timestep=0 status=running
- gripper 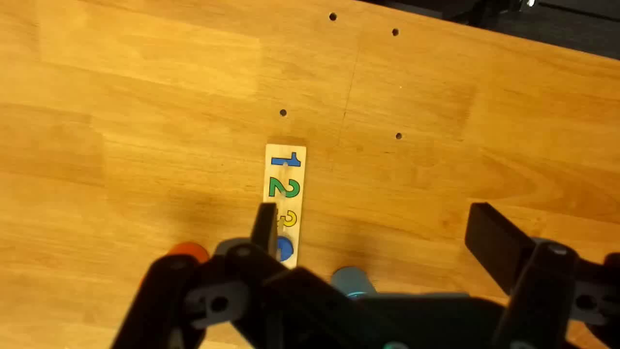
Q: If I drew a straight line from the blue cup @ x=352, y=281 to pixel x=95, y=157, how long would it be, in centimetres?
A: About 39.0 cm
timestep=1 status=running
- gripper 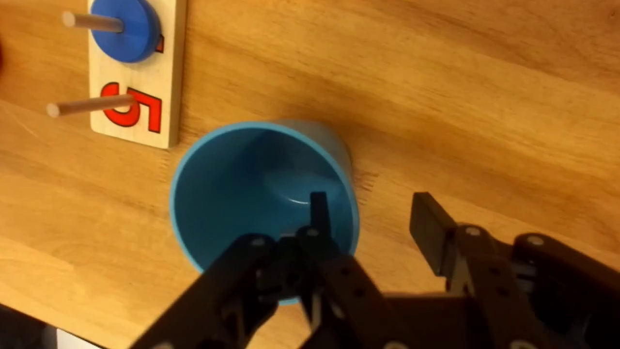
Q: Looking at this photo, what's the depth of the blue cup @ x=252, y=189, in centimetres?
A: About 20.9 cm
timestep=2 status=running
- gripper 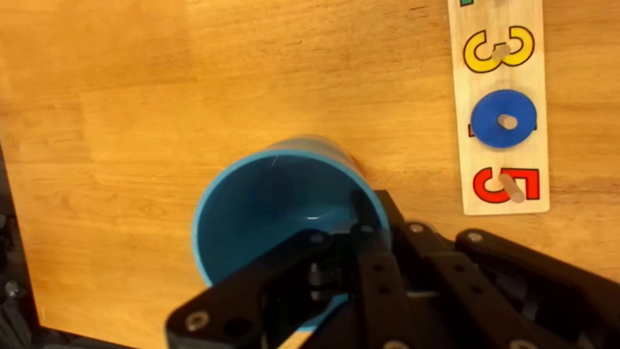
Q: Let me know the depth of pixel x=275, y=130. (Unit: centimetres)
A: About 31.6 cm
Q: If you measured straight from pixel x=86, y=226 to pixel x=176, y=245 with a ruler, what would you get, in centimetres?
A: About 13.3 cm
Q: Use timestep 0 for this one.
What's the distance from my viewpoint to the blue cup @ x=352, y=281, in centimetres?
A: About 49.9 cm
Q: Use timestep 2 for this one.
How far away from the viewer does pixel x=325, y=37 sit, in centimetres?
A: About 28.5 cm
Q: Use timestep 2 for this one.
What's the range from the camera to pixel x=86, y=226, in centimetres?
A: About 42.9 cm
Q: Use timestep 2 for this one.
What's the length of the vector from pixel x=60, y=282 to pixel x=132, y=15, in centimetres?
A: About 35.6 cm
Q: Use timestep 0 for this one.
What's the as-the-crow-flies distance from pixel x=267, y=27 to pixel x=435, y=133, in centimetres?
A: About 26.1 cm
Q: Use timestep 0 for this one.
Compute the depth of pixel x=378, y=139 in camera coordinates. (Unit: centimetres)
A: About 48.6 cm
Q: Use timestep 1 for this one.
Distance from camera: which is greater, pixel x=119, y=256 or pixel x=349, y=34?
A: Pixel x=119, y=256
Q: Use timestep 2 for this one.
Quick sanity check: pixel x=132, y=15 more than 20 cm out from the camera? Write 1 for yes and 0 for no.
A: 1
